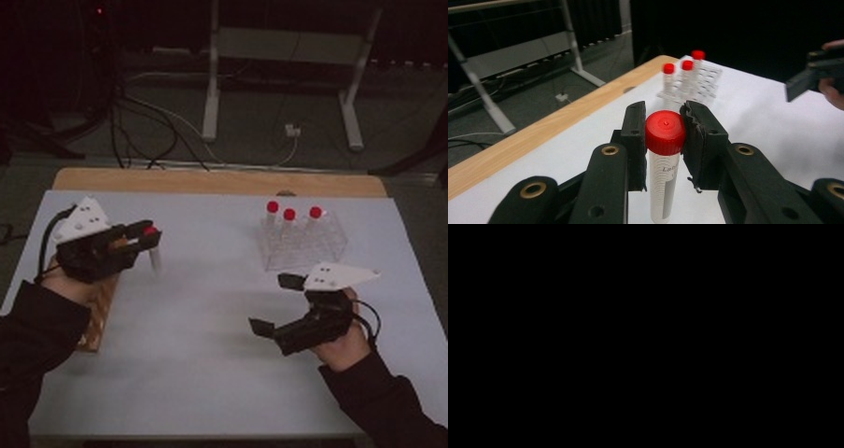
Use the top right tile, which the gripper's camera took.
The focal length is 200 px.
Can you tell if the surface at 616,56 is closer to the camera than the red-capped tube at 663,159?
no
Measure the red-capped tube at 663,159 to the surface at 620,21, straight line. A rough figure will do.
roughly 273 centimeters
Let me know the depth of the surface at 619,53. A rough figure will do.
roughly 223 centimeters
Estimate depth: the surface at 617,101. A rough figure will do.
roughly 48 centimeters
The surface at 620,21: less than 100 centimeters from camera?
no
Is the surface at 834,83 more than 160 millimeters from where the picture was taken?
yes
